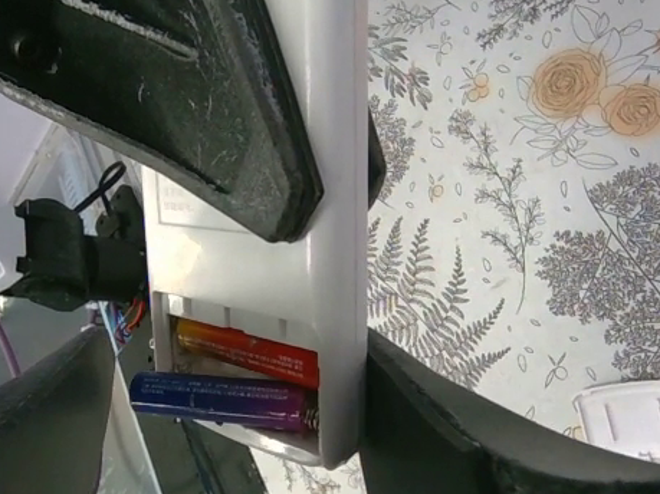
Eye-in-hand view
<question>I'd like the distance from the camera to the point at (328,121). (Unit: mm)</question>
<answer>109 mm.</answer>
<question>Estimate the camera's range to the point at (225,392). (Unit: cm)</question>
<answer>Somewhere near 13.2 cm.</answer>
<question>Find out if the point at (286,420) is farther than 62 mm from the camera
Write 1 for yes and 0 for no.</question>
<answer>1</answer>
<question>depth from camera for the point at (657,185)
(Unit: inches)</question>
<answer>Depth: 13.3 in.</answer>
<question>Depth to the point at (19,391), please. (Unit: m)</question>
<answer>Roughly 0.092 m.</answer>
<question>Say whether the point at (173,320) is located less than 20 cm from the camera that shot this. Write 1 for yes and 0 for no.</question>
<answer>1</answer>
